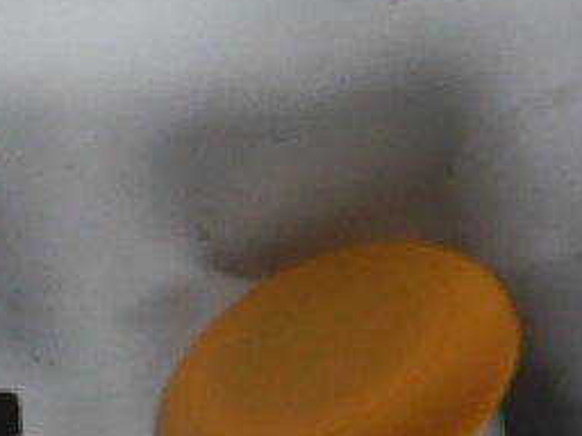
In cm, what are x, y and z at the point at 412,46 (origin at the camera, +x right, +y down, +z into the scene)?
(1.3, -1.8, 11.7)

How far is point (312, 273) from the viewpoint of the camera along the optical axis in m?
0.123

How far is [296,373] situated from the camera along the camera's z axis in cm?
11.0

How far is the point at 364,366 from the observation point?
107mm

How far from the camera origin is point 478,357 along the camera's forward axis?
0.345 ft

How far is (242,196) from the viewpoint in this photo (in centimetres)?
12.6

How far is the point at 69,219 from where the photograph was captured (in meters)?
0.128

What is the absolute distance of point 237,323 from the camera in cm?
12.0

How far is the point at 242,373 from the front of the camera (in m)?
0.113

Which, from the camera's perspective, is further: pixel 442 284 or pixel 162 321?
pixel 162 321

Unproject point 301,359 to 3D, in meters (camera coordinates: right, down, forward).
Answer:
(0.001, 0.014, 0.111)

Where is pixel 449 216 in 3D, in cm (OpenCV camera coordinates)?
(1.8, 0.0, 12.6)

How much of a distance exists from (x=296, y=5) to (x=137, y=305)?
0.132ft

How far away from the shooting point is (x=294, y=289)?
0.396 ft

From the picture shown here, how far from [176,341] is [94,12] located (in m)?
0.040

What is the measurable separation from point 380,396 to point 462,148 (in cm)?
3.2

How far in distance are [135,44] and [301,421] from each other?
0.140ft

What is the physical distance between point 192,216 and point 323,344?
2.5cm
